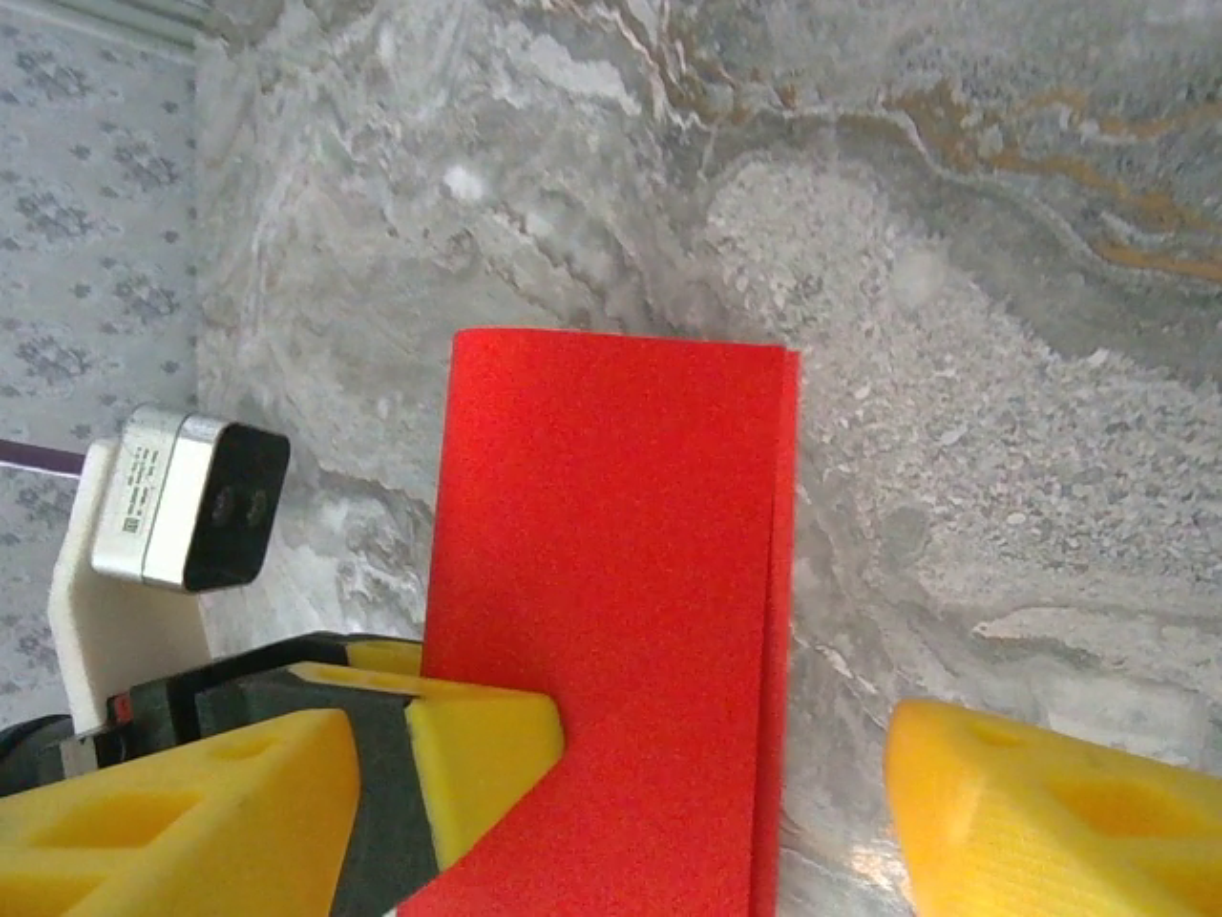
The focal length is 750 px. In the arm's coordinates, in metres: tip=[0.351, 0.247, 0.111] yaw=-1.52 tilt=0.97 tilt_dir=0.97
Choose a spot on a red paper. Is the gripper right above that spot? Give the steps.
Red paper: at (613, 543)
Going straight down, the gripper lands at: (961, 647)
Offset right in the image ≈ -0.059 m
Offset up in the image ≈ 0.022 m
Image right, in the arm's axes = (cos(yaw), sin(yaw)) = (cos(-1.52), sin(-1.52)) = (0.051, -0.999)
Image up, in the arm's axes = (-sin(yaw), cos(yaw)) = (0.999, 0.051)
Move = offset right * image right + offset up * image up = -0.059 * (0.051, -0.999) + 0.022 * (0.999, 0.051) = (0.019, 0.060) m
New position = tip + move = (0.351, 0.247) + (0.019, 0.060) = (0.370, 0.307) m
Length of the move = sqrt(0.019^2 + 0.060^2) = 0.063 m
Lined up (within 0.02 m)? 0.063 >= 0.02, so no
